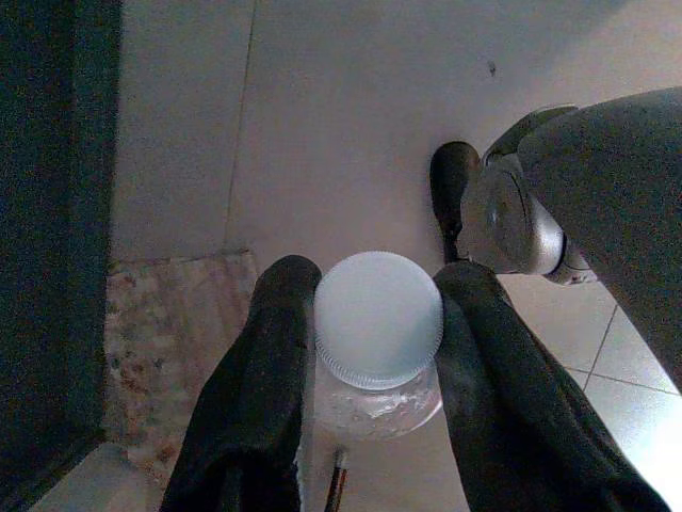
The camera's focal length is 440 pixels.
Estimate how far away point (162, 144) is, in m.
0.638
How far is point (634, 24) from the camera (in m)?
0.533
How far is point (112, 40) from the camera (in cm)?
59.9
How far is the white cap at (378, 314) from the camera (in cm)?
9.0
